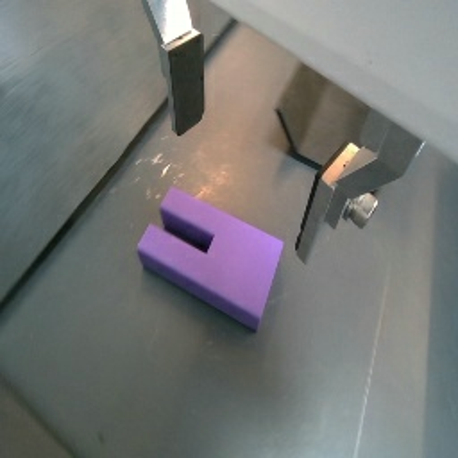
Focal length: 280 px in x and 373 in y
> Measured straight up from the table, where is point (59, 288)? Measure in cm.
About 0.0 centimetres.
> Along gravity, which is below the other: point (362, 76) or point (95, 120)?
Point (95, 120).
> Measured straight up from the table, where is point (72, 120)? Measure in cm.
About 4.0 centimetres.
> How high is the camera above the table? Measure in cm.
About 20.0 centimetres.
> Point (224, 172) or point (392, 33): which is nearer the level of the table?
Point (224, 172).
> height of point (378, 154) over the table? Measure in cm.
About 13.8 centimetres.
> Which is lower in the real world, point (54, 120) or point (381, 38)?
Point (54, 120).
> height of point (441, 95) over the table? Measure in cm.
About 16.6 centimetres.
